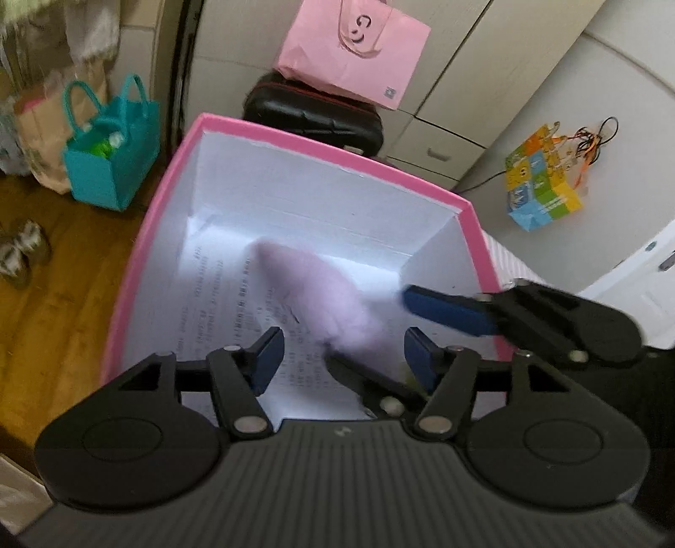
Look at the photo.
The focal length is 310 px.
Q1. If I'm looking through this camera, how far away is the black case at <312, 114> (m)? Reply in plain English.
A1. The black case at <312, 114> is at a depth of 0.667 meters.

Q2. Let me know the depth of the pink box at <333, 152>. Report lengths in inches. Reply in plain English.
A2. The estimated depth of the pink box at <333, 152> from the camera is 7.5 inches.

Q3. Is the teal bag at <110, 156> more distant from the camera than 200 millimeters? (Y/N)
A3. Y.

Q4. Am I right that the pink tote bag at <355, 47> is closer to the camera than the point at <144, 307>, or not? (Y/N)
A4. N.

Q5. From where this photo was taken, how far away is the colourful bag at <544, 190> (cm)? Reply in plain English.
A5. From where the picture was taken, the colourful bag at <544, 190> is about 65.3 centimeters away.

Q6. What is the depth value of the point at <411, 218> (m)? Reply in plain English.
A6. The distance between the lens and the point at <411, 218> is 0.239 meters.

